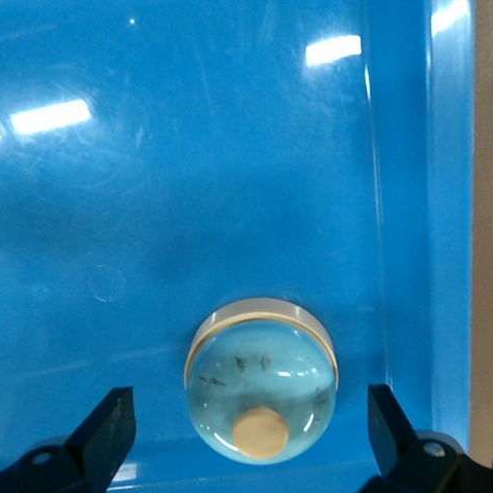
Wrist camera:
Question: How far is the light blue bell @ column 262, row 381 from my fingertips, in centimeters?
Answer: Close to 3.0 cm.

